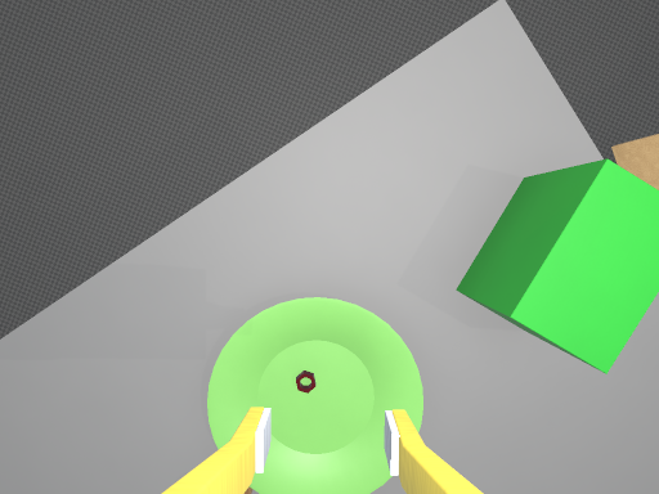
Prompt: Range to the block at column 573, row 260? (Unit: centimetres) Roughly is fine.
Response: 21 cm from the camera.

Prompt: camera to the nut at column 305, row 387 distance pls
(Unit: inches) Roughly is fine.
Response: That's 12 in.

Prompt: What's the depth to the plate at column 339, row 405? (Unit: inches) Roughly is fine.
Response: The camera is 12 in from the plate at column 339, row 405.

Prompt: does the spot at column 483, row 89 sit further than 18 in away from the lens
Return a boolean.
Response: False

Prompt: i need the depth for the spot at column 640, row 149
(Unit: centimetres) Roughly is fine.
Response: 114 cm, roughly.

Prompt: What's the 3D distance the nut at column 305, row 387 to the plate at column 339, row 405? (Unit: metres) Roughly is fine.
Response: Estimated: 0.03 m.

